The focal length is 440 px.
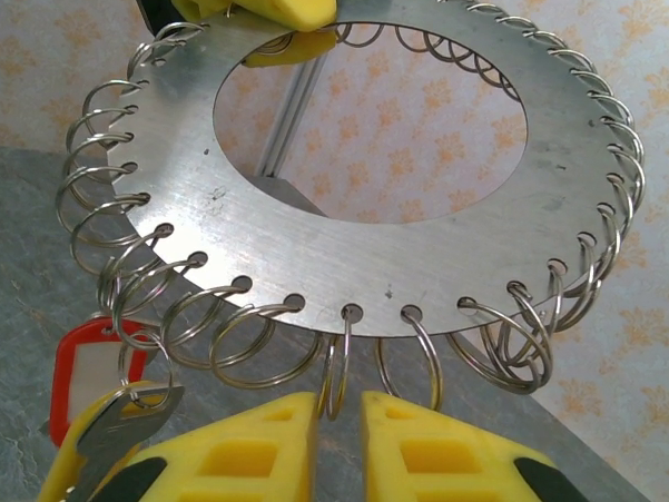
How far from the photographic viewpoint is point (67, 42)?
0.610 meters

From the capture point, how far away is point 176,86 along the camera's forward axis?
0.405 ft

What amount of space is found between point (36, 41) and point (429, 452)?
73.8 cm

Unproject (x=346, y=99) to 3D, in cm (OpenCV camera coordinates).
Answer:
(2.3, -29.1, 83.5)

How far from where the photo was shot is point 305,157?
91.0cm

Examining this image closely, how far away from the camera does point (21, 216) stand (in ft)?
1.527

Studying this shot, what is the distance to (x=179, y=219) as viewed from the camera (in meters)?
0.098

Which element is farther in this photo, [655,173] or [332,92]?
[332,92]

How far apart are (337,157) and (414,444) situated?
2.651 feet

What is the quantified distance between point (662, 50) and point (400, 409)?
62.5 cm

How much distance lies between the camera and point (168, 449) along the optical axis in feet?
0.220

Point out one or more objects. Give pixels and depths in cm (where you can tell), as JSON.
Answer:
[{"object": "red key", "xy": [85, 370], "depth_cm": 11.2}, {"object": "keyring", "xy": [345, 264]}]

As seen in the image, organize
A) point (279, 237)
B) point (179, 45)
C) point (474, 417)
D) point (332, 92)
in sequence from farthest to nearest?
1. point (332, 92)
2. point (474, 417)
3. point (179, 45)
4. point (279, 237)

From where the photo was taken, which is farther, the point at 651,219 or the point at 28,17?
the point at 28,17

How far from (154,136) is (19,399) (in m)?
0.288

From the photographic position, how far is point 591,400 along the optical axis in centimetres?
55.7

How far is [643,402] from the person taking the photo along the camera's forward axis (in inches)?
20.45

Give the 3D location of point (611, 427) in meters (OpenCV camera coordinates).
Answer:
(0.350, 0.224, 0.542)
